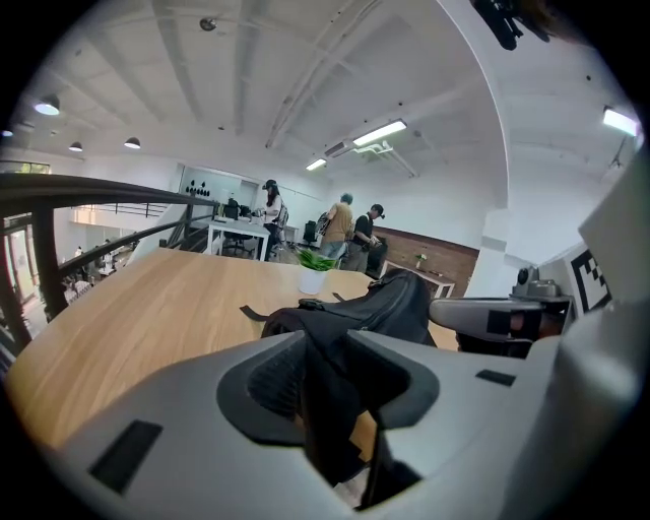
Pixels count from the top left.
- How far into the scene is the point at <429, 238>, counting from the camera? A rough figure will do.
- Around 107 inches.
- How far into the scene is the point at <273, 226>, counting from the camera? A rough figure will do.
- Around 104 inches.
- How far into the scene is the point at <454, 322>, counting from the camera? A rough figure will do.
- Around 4 inches.
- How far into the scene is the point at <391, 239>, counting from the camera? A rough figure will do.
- Around 136 inches.
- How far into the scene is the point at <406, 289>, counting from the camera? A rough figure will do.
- Around 11 inches.
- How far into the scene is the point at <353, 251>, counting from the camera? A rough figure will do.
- Around 103 inches.
